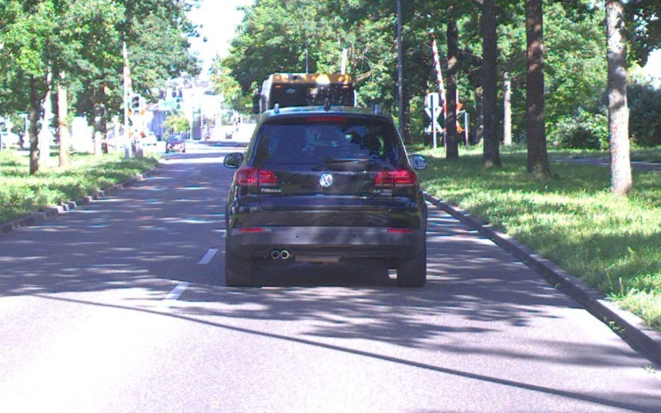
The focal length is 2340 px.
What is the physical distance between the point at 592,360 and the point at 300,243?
18.1ft

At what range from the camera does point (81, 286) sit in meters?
22.5

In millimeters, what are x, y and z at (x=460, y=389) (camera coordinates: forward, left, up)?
(13311, -735, -1030)

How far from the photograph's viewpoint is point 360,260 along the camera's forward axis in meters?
20.4

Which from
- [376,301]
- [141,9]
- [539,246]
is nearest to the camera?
[376,301]

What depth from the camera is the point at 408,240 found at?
798 inches

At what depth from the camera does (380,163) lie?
20302 millimetres

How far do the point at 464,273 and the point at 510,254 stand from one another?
3.09 metres

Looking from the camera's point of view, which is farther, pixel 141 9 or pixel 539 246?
pixel 141 9

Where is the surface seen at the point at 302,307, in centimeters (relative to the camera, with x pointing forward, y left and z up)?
(1940, 23, -83)

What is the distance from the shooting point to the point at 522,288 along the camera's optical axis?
21.5 meters

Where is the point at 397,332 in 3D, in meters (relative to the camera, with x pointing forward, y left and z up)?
(17.10, -0.49, -0.92)

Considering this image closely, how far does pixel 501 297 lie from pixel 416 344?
420 cm

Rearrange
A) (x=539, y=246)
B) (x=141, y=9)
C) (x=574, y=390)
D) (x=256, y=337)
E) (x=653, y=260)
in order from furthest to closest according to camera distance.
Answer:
(x=141, y=9) → (x=539, y=246) → (x=653, y=260) → (x=256, y=337) → (x=574, y=390)

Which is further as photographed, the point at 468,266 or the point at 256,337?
the point at 468,266

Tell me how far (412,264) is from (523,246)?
7.39m

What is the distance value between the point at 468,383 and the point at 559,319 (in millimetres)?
4443

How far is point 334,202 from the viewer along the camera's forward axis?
20.3 m

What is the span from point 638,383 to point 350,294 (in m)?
7.27

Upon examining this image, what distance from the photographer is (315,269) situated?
2086 cm

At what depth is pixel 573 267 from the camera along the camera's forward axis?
2333cm

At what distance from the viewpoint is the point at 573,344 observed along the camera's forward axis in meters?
16.2

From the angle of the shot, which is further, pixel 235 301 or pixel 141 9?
pixel 141 9
